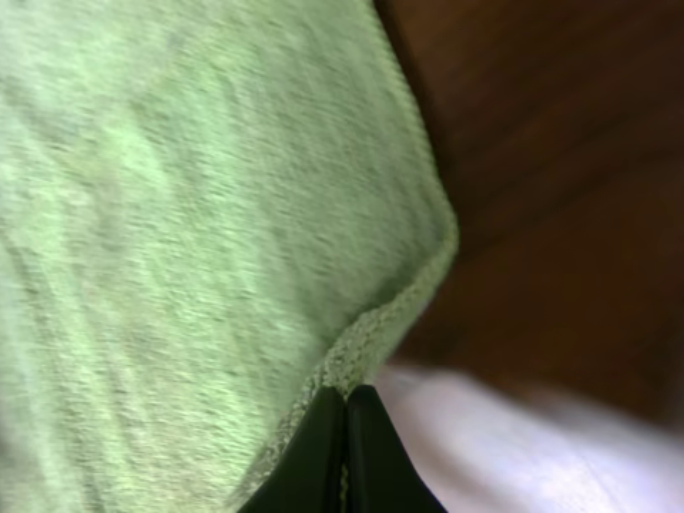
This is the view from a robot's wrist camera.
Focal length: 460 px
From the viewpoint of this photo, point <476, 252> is 10.7 cm away.
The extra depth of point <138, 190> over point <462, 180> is 4.9 cm.
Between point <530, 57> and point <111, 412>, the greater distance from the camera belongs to point <111, 412>.
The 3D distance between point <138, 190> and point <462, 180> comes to 10.9 cm.
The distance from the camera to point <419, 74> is 10.9 cm.
